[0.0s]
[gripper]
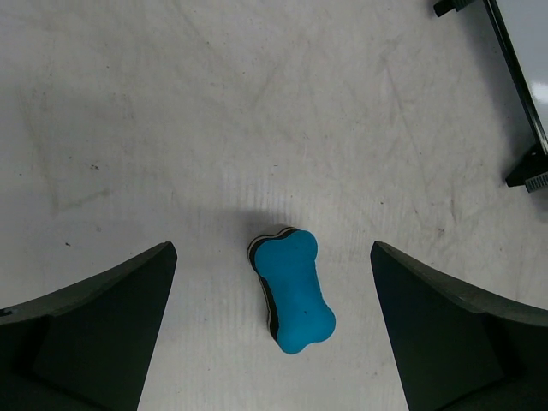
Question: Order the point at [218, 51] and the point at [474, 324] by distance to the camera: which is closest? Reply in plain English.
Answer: Comparing the point at [218, 51] with the point at [474, 324], the nearer to the camera is the point at [474, 324].

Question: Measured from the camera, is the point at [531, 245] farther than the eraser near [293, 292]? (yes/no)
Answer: yes

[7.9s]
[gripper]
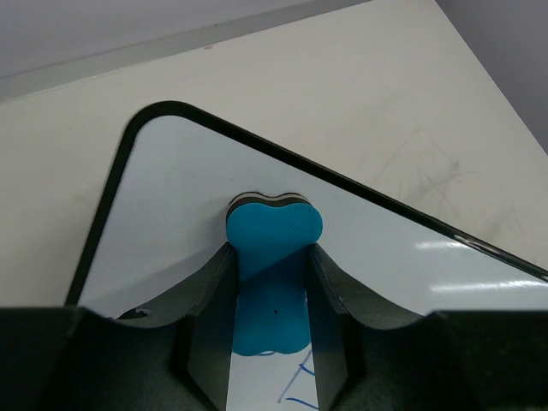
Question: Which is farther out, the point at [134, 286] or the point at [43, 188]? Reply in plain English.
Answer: In terms of distance to the camera, between the point at [134, 286] and the point at [43, 188] the larger belongs to the point at [43, 188].

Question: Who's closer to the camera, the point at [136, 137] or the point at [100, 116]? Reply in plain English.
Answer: Of the point at [136, 137] and the point at [100, 116], the shallower in depth is the point at [136, 137].

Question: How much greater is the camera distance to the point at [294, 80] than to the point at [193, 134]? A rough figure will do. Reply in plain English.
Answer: The camera's distance to the point at [294, 80] is greater than its distance to the point at [193, 134] by 23 centimeters.

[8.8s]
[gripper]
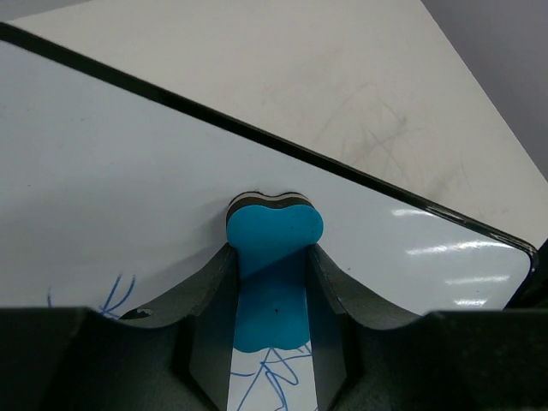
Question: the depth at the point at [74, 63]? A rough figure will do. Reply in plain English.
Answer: In camera coordinates, the point at [74, 63] has a depth of 12 centimeters.

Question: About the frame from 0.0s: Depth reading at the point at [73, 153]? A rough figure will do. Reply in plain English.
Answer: The camera's distance to the point at [73, 153] comes out to 17 centimeters.

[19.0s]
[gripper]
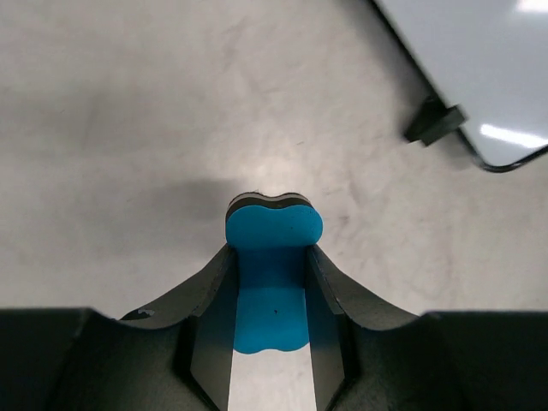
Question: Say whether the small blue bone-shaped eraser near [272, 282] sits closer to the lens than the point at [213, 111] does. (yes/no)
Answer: yes

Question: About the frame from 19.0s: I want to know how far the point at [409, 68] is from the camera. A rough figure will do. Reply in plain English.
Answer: The distance from the camera to the point at [409, 68] is 24 centimeters.

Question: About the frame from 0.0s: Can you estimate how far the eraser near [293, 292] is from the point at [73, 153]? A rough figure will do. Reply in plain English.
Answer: The Euclidean distance from the point at [73, 153] to the eraser near [293, 292] measures 14 centimeters.

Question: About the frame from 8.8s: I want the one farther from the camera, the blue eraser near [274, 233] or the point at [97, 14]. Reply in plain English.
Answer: From the camera's viewpoint, the farther of the blue eraser near [274, 233] and the point at [97, 14] is the point at [97, 14].

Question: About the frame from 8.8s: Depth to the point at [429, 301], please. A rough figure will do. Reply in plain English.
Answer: Seen from the camera, the point at [429, 301] lies at a depth of 18 centimeters.

